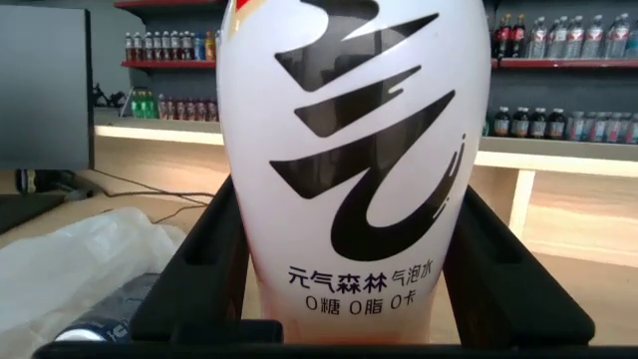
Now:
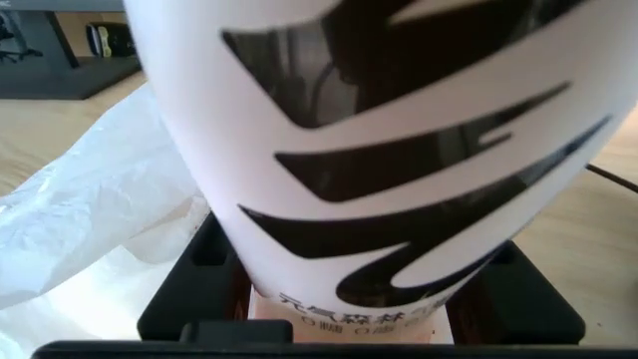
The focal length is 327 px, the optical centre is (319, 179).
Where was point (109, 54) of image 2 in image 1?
[33, 190]
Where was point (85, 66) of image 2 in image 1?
[9, 201]
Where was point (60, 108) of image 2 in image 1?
out of view
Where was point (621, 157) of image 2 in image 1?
hidden
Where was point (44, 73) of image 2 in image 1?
out of view
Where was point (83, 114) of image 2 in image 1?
out of view
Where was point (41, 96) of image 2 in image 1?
out of view
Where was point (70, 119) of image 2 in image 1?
out of view
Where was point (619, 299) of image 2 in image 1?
out of view
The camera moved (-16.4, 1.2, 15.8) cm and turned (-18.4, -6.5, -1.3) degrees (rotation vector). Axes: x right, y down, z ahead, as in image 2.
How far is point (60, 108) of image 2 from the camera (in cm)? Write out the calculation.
In image 1: out of view, so can't triangulate
Depth ~ 45.8 cm
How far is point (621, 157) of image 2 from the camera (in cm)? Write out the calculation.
In image 1: hidden, so can't triangulate
Depth ~ 30.6 cm
